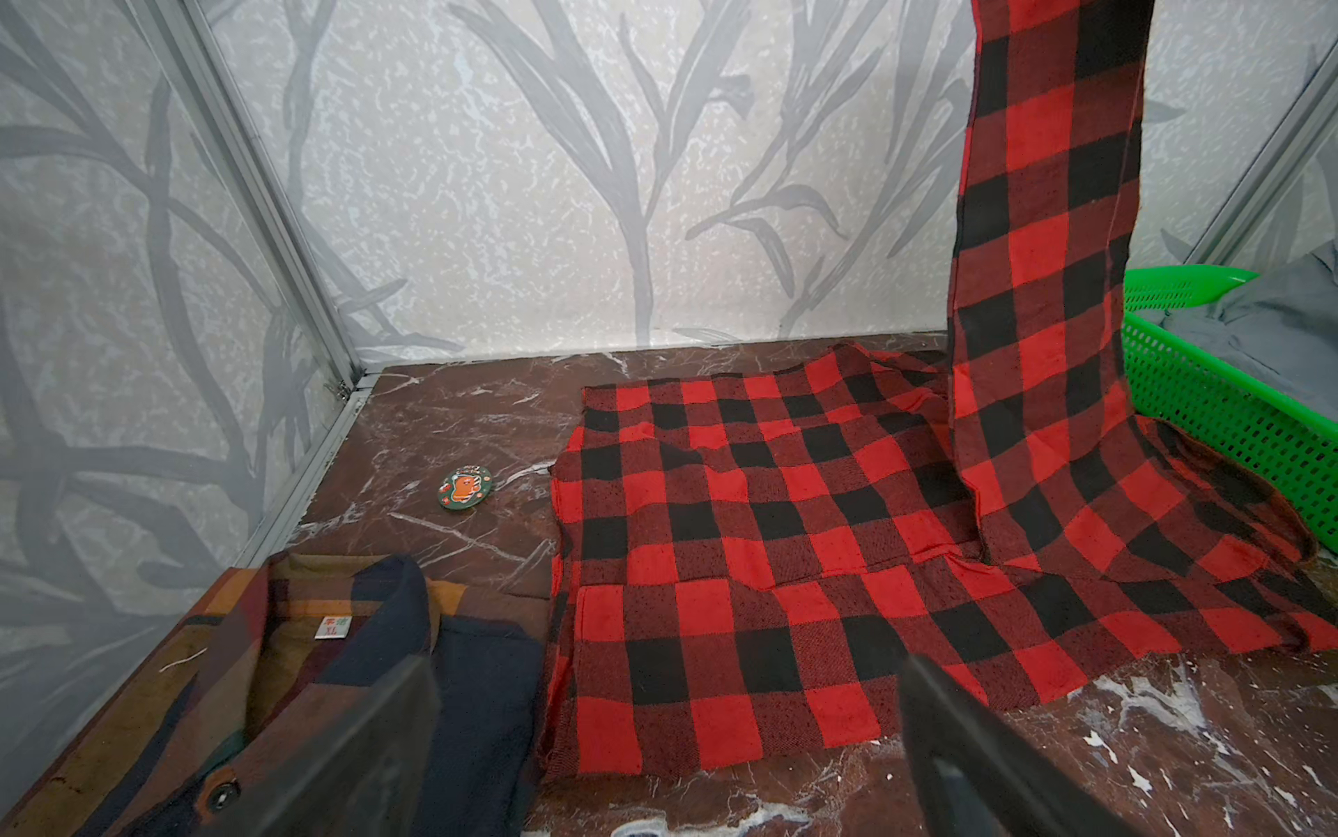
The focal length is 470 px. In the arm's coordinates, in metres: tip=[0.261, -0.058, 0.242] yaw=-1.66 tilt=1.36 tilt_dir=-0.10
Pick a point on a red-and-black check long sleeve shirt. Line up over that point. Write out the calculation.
Red-and-black check long sleeve shirt: pixel (760, 522)
Where the gripper would land: below the image
Error right in the image ≈ 0.093 m
Error up in the image ≈ 0.226 m
Image right, in the arm's axes = (cos(yaw), sin(yaw)) = (cos(-1.66), sin(-1.66)) = (-0.089, -0.996)
Image up, in the arm's axes = (-sin(yaw), cos(yaw)) = (0.996, -0.089)
Move = error right × image right + error up × image up = 0.093 × (-0.089, -0.996) + 0.226 × (0.996, -0.089) = (0.217, -0.113) m
New position = tip + move = (0.261, -0.058) + (0.217, -0.113) = (0.478, -0.171) m
Distance to move = √(0.217² + (-0.113)²) = 0.245 m
Lined up before moving (within 0.02 m)? 0.245 ≥ 0.02, so no
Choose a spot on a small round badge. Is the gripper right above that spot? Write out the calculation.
Small round badge: pixel (465, 487)
Where the gripper would land: below the image
Error right in the image ≈ -0.177 m
Error up in the image ≈ 0.266 m
Image right, in the arm's axes = (cos(yaw), sin(yaw)) = (cos(-1.66), sin(-1.66)) = (-0.089, -0.996)
Image up, in the arm's axes = (-sin(yaw), cos(yaw)) = (0.996, -0.089)
Move = error right × image right + error up × image up = -0.177 × (-0.089, -0.996) + 0.266 × (0.996, -0.089) = (0.281, 0.153) m
New position = tip + move = (0.261, -0.058) + (0.281, 0.153) = (0.542, 0.095) m
Distance to move = √(0.281² + 0.153²) = 0.320 m
Lined up (within 0.02 m)? 0.320 ≥ 0.02, so no
